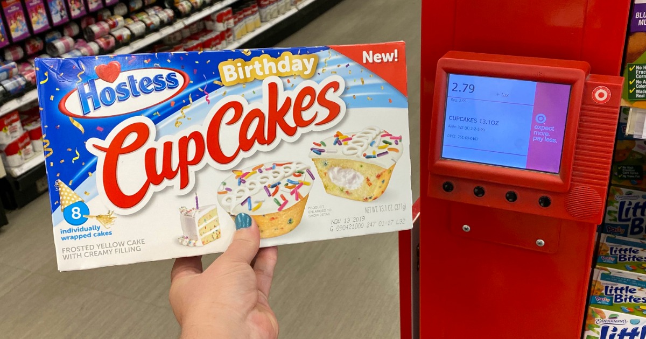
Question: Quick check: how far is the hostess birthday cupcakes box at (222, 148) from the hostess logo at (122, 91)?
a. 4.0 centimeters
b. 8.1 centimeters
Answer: b. 8.1 centimeters

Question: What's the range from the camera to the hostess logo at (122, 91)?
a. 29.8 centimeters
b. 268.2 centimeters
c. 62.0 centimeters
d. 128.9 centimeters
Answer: c. 62.0 centimeters

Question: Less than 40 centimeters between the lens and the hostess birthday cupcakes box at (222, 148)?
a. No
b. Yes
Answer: a. No

